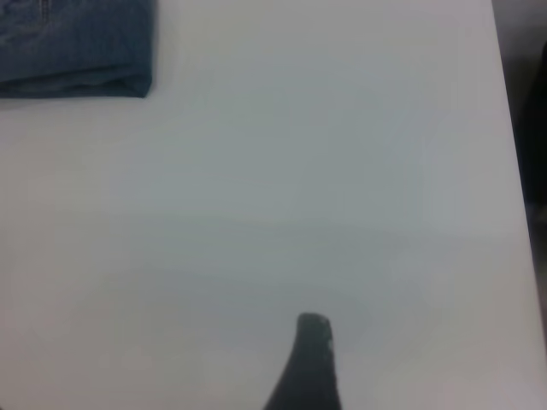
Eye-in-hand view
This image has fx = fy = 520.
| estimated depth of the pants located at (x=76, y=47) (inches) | 21.6 |
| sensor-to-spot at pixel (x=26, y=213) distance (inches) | 18.9 |
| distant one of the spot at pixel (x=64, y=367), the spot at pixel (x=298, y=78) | spot at pixel (x=298, y=78) |
